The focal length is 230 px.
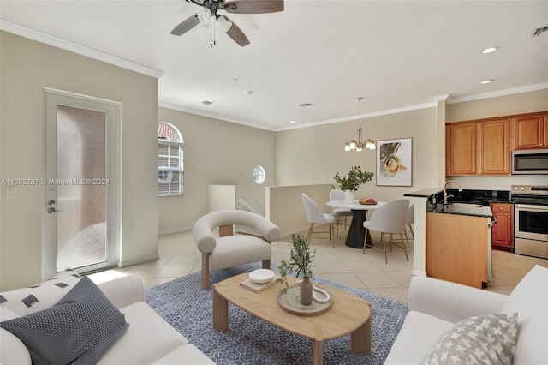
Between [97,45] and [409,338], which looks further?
[97,45]

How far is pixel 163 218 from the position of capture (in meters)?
5.34

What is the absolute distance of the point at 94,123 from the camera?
3.17 metres

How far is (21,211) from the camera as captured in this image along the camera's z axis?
2615mm

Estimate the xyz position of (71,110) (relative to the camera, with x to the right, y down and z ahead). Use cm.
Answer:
(-258, -91, 299)

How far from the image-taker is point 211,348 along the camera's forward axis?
1802mm

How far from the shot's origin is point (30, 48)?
267cm

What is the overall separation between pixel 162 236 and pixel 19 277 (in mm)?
2542

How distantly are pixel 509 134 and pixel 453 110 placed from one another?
42.0 inches

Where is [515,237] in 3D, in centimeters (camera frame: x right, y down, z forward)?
(410, 94, 399)

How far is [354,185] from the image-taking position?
4.47 metres

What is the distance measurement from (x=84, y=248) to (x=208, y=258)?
5.95 feet

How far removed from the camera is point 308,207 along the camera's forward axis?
4.44 metres

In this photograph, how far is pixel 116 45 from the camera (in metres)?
2.95

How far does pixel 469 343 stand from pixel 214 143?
6.18m

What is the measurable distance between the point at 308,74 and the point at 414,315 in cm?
343

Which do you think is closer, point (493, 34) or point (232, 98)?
point (493, 34)

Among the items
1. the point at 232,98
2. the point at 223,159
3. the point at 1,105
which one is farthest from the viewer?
the point at 223,159

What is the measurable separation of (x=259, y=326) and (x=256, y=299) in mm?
488

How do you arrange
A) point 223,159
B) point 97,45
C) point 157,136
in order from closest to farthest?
point 97,45 → point 157,136 → point 223,159

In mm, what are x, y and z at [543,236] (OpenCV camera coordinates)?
(4256, 846, 3705)

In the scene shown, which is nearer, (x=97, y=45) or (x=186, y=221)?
(x=97, y=45)

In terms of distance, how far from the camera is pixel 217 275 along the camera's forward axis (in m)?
3.14
